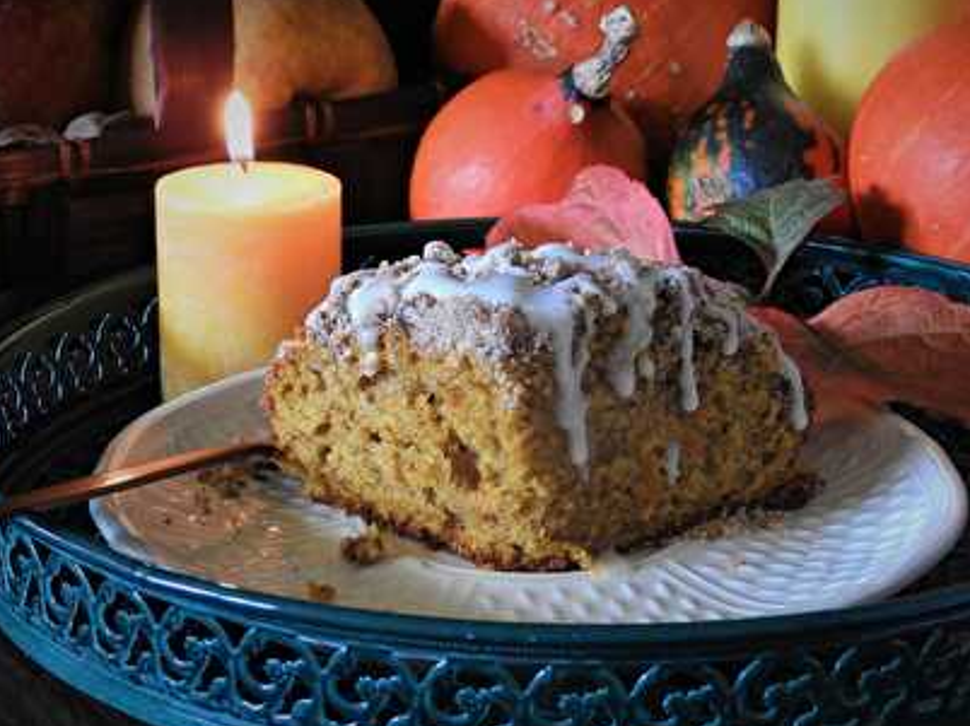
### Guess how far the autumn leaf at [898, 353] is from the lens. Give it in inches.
25.2 inches

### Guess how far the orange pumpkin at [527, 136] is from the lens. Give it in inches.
29.8 inches

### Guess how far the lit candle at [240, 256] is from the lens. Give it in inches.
25.5 inches

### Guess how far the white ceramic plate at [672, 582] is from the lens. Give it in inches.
21.8 inches

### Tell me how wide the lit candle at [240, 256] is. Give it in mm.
46 millimeters

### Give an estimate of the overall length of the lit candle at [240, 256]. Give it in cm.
7.5 centimeters

